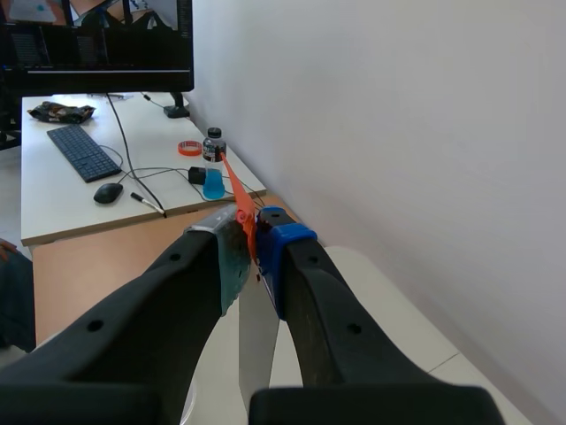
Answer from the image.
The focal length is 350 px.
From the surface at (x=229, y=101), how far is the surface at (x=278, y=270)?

Approx. 129.3 cm

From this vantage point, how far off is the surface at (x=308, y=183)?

Approx. 99.2 cm

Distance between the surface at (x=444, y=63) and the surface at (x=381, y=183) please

Approx. 26.5 cm

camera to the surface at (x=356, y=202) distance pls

Approx. 83.4 cm

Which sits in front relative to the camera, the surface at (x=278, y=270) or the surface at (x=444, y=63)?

The surface at (x=278, y=270)

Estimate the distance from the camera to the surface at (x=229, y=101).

Approx. 130.4 cm

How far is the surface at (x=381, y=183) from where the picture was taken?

Approx. 75.3 cm

